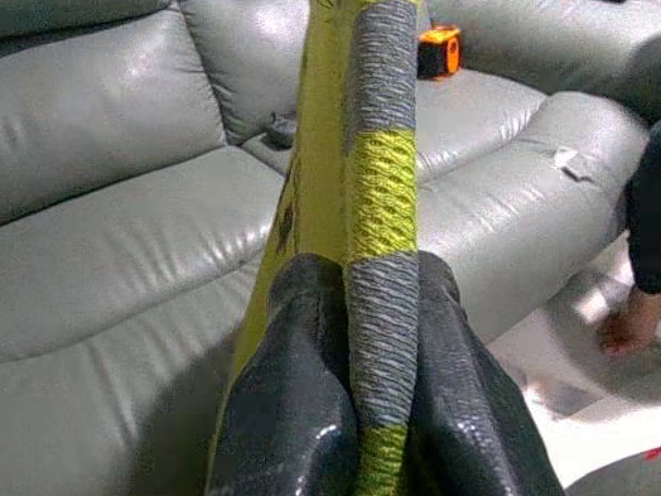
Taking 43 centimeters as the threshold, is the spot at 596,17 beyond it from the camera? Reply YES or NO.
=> YES
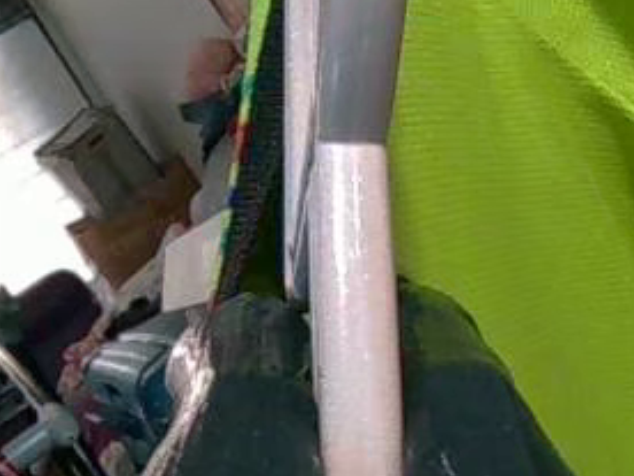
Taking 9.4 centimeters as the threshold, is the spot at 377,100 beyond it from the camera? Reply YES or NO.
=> NO
